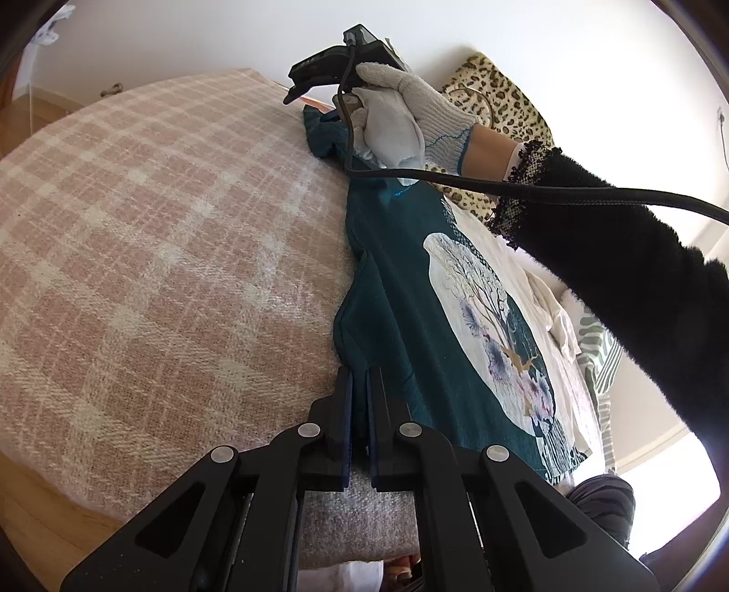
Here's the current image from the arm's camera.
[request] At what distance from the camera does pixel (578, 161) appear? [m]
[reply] Approximately 0.58 meters
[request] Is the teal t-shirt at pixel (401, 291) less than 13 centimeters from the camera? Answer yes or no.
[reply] No
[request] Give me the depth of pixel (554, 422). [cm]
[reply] Approximately 27 centimeters
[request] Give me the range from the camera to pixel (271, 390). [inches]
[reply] Approximately 4 inches
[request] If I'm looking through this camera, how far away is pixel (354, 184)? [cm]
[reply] Approximately 26 centimeters
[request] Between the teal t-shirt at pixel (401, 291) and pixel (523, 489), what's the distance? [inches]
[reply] Approximately 6 inches
